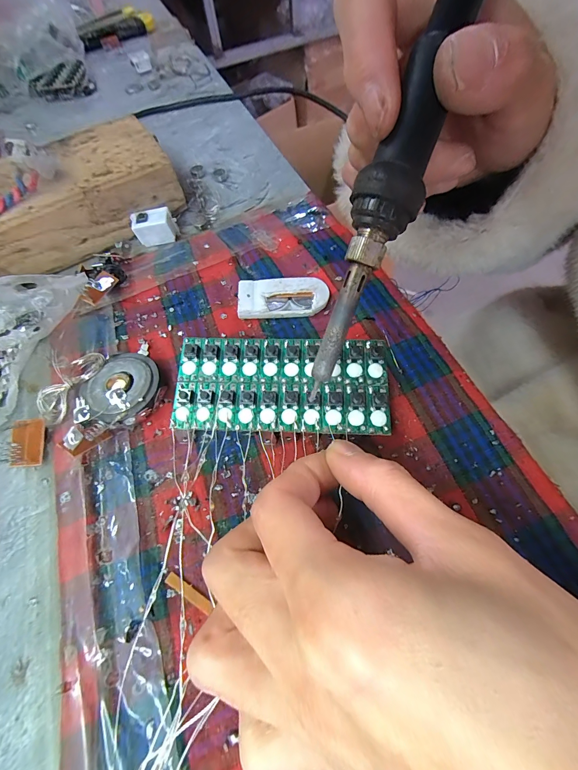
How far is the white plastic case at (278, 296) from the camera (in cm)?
18.5
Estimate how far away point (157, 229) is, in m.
0.212
